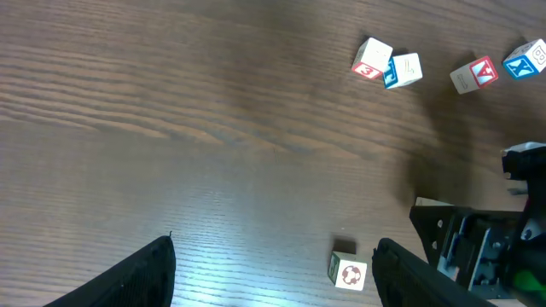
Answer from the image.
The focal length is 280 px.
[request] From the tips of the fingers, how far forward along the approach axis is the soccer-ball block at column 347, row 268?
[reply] about 13.6 cm
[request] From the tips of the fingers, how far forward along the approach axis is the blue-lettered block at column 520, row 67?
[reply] about 28.0 cm
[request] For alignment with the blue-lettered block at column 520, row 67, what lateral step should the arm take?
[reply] 30.2 cm right
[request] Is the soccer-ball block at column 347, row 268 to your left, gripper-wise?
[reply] nope
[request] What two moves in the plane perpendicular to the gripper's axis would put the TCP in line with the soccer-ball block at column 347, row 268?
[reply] 7.6 cm right, 16.3 cm down
